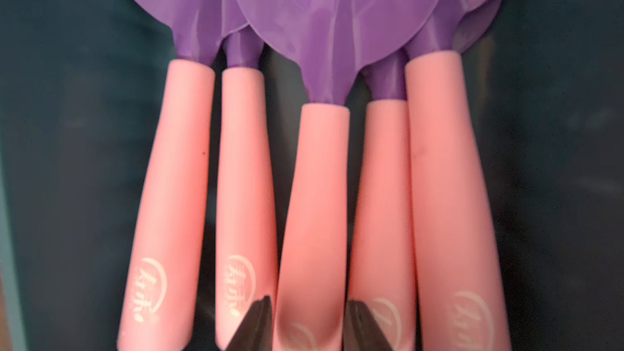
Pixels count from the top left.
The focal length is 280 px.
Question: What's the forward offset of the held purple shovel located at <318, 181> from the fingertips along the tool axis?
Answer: 0.017m

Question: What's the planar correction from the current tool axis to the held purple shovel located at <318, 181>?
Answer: right by 0.003m; up by 0.037m

